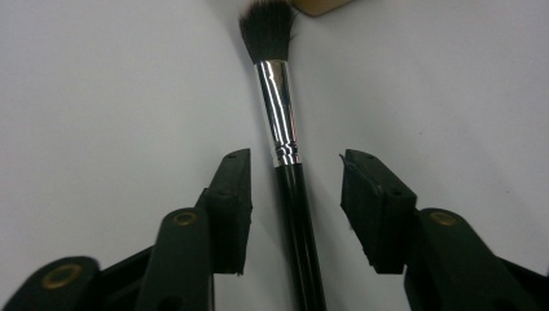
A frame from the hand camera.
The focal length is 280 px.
distance camera to point [297, 290] ... 4.4 in
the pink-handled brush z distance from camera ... not in this picture
pixel of the black-handled makeup brush ... [286, 117]
